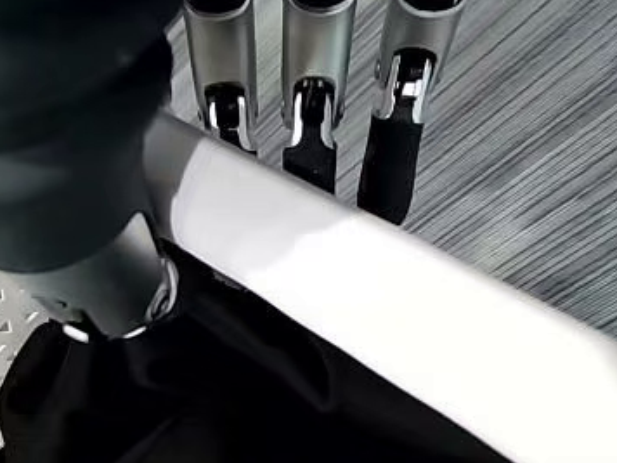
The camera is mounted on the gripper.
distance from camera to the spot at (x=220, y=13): 11.9 centimeters
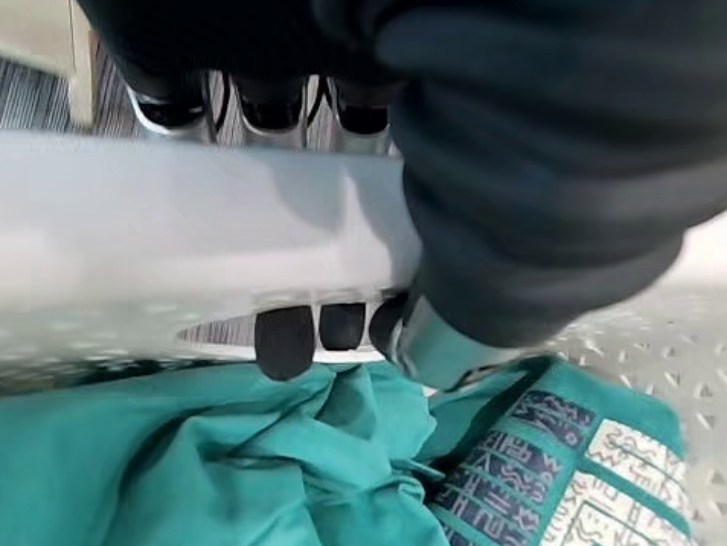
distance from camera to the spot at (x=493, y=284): 7.1 centimeters
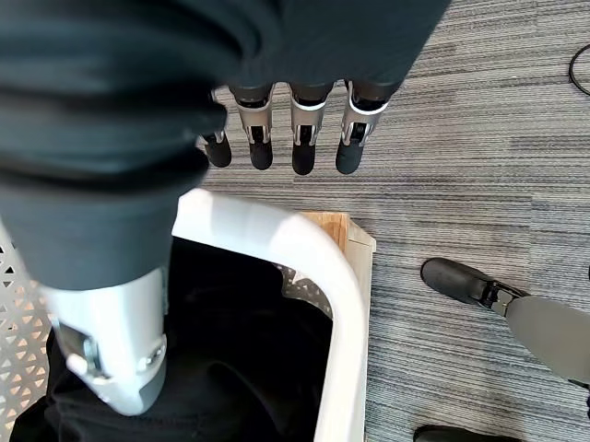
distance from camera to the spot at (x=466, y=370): 52.4 centimeters
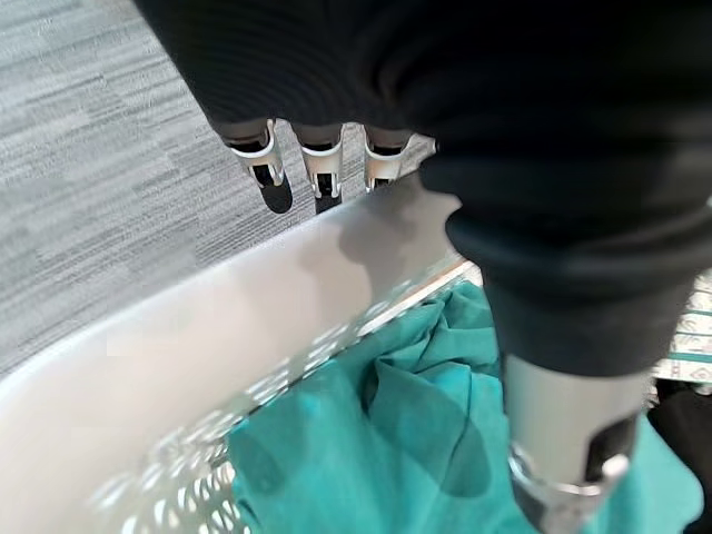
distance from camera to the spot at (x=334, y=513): 11.4 centimeters
